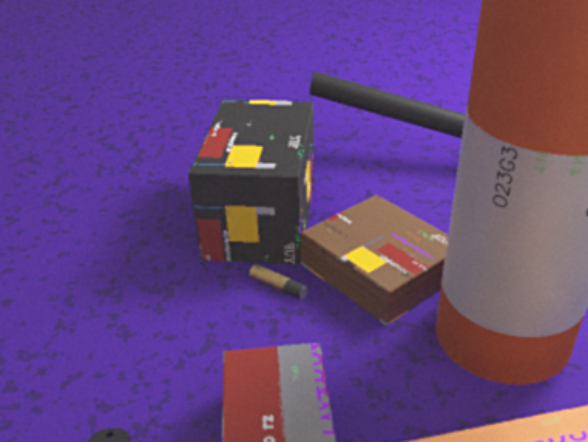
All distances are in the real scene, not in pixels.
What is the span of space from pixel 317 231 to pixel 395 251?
0.060 metres

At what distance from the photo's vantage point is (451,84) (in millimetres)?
756

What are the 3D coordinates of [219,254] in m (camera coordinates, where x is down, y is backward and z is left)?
(0.025, -0.484, 0.054)

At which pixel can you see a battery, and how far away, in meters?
[278, 282], 0.452 meters

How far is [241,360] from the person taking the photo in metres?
0.355

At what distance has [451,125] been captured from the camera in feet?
1.872

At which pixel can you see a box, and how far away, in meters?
(377, 257), 0.437 meters

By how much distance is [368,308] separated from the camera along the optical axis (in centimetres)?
43.3

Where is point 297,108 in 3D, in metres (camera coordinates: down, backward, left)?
(-0.090, -0.528, -0.003)

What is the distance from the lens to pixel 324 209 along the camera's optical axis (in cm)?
54.3

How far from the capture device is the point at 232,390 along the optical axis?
0.337 meters

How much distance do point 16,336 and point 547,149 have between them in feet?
1.127

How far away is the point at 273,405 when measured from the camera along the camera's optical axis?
12.90 inches

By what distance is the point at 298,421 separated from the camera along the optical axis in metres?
0.319
